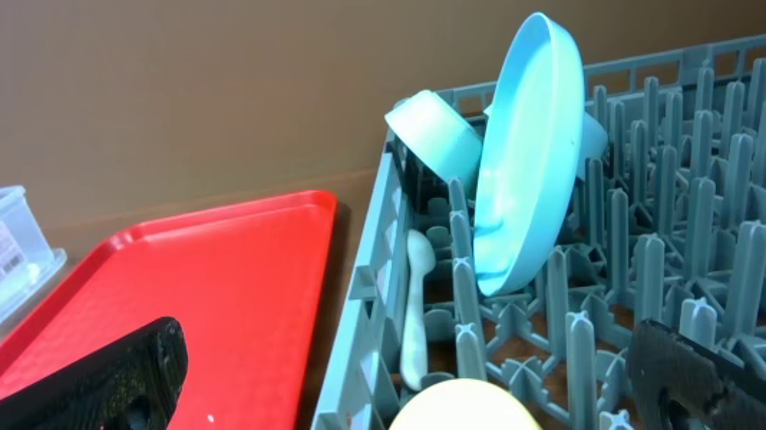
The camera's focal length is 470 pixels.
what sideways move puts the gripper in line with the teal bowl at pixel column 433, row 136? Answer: right by 2.1 centimetres
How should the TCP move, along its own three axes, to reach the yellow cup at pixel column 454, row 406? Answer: right by 1.9 centimetres, then down by 9.7 centimetres, then forward by 6.2 centimetres
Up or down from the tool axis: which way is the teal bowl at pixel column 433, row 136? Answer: down
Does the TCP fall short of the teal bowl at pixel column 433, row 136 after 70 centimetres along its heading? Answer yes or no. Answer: no
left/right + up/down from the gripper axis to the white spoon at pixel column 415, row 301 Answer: right by 0.4 centimetres, then down by 15.0 centimetres
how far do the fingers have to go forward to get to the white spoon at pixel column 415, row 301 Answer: 19.0 centimetres
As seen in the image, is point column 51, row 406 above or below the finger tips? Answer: below
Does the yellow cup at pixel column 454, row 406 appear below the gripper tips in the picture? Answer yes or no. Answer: yes
